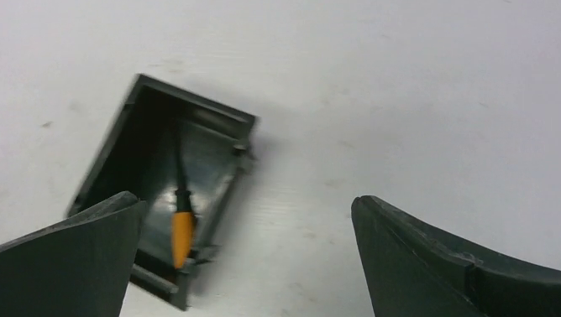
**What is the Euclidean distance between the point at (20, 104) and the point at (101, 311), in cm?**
39.8 centimeters

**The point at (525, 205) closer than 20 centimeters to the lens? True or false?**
false

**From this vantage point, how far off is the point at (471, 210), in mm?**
358 millimeters

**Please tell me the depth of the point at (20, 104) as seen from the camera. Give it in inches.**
15.7 inches

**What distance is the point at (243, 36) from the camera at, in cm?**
40.5 centimeters

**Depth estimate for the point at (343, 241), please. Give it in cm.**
35.5 centimeters

